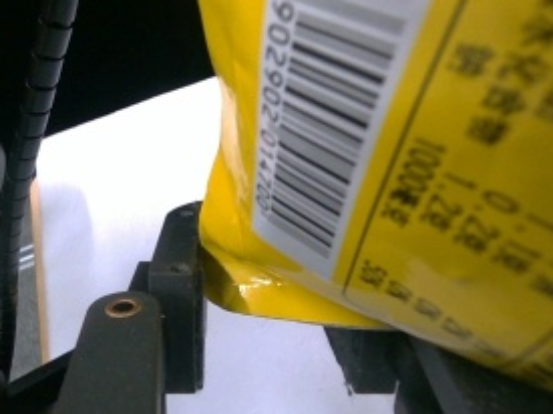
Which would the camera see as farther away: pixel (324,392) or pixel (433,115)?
Pixel (324,392).
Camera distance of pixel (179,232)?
About 9 cm.
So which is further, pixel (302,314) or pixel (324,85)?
Pixel (302,314).
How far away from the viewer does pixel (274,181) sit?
About 6 cm.
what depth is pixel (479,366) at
About 6 cm.
